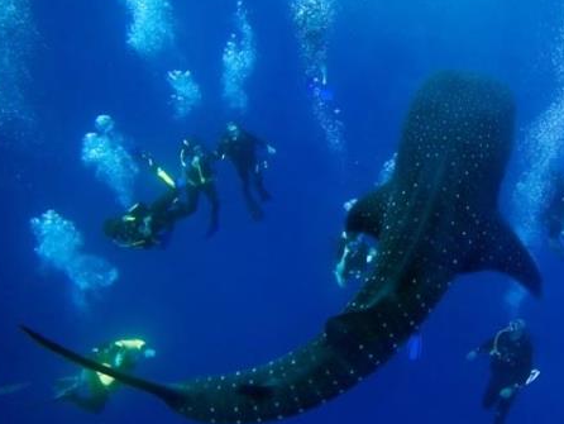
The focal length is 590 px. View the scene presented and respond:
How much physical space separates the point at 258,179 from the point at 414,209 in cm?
861

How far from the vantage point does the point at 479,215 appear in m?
4.05

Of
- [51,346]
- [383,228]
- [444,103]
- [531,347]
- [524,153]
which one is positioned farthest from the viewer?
[524,153]

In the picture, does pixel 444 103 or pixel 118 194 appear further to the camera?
pixel 118 194

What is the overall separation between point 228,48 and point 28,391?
19.9 metres

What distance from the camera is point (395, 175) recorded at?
181 inches

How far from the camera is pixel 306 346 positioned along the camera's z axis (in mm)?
2948

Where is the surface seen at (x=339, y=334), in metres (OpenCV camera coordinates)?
(0.28, 0.60, 2.87)

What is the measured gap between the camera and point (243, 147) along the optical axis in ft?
39.5

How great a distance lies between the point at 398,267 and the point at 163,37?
25.6m

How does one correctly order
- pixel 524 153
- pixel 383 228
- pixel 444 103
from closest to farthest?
1. pixel 383 228
2. pixel 444 103
3. pixel 524 153

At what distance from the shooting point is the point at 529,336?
1152 centimetres

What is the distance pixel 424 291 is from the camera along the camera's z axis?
3.27m

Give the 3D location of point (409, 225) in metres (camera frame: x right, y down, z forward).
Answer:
(0.79, 0.09, 3.63)

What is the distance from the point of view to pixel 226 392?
9.00 ft

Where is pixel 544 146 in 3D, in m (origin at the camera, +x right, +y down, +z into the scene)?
(11.12, -2.78, 24.60)

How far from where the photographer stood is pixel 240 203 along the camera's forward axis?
991 inches

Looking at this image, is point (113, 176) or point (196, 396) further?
point (113, 176)

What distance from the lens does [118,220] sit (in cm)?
935

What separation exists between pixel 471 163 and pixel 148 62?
24102 mm

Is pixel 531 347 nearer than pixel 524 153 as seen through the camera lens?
Yes

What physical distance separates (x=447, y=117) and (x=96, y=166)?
24407 millimetres

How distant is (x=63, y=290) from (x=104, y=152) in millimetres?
7372
